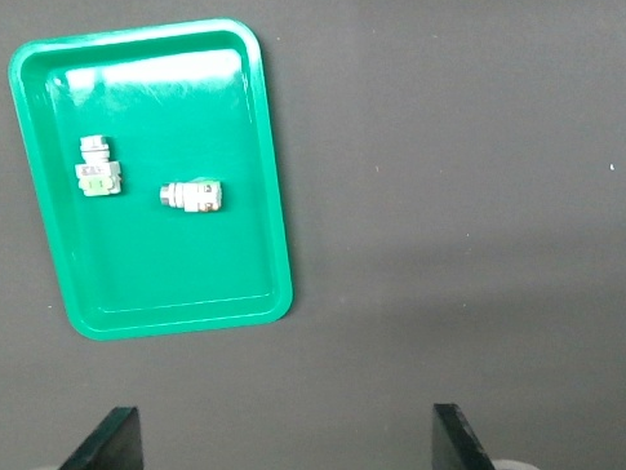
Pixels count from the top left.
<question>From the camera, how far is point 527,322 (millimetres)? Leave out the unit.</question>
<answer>607</answer>
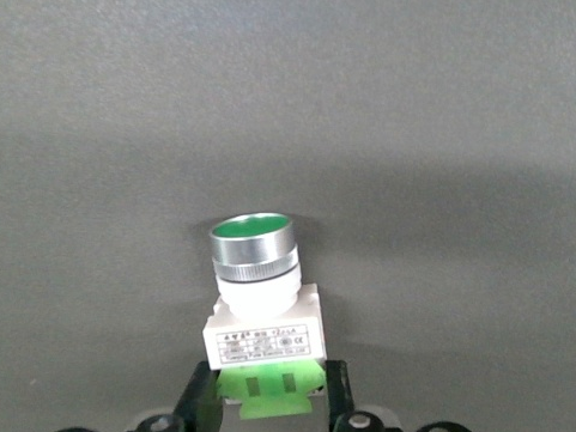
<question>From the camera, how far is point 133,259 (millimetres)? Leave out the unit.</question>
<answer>171</answer>
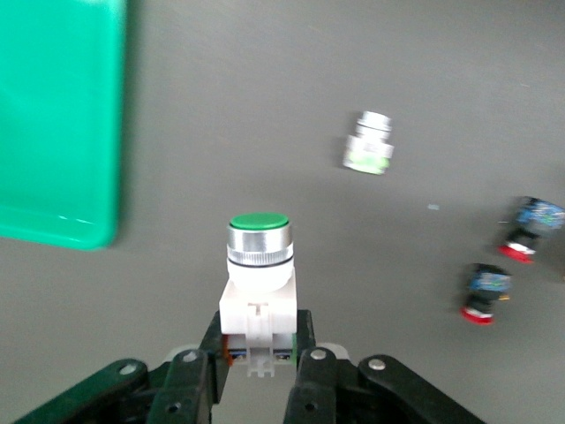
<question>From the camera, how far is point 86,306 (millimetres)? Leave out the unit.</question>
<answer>472</answer>
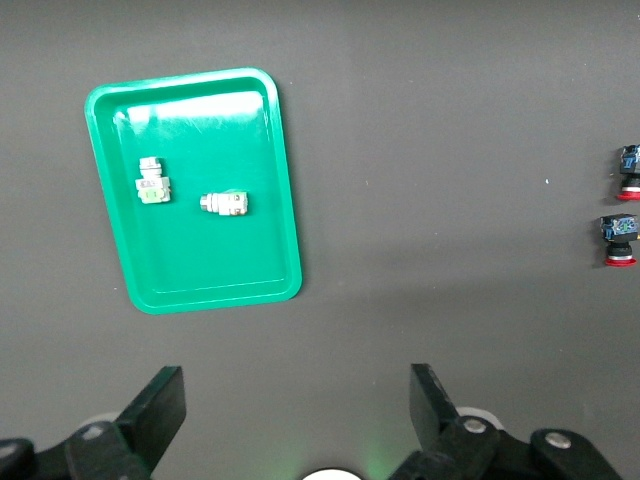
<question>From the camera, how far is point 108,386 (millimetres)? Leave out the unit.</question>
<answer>655</answer>
